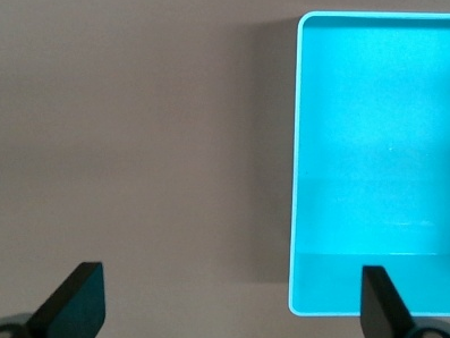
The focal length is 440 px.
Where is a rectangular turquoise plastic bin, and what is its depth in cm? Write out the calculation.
Location: (425, 108)
Edge pixels: (423, 315), (433, 14)
Size in the image = √((433 - 423)² + (315 - 14)²) = 301 px
Real size ≈ 32.3 cm
Distance = focal length × real size / size in the image = 440 × 32.3 / 301 = 47.2 cm
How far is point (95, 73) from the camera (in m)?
0.49
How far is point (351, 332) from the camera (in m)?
0.59
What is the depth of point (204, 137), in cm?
51.5
